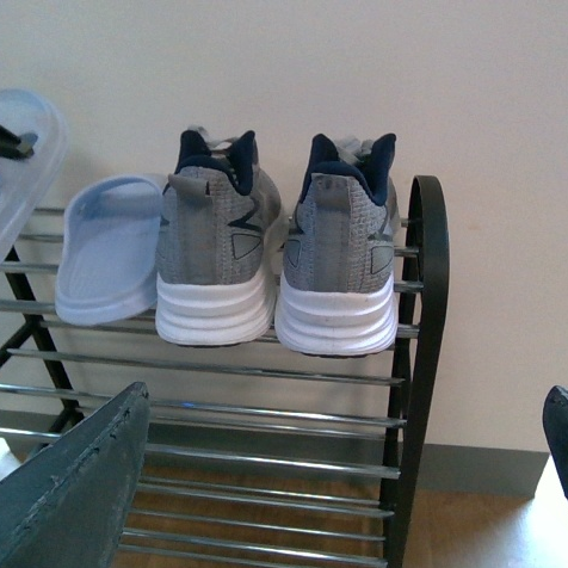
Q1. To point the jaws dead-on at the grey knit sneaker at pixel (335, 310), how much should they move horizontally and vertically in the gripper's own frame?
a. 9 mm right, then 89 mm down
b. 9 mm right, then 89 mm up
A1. a.

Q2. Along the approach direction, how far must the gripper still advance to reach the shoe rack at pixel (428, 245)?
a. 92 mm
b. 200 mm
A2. b.

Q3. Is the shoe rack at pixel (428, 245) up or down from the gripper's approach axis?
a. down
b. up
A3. a.

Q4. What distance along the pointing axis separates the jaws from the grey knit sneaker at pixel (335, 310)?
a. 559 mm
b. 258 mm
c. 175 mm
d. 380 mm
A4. c.

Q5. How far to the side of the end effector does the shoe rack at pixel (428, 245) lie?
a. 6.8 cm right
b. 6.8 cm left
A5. a.

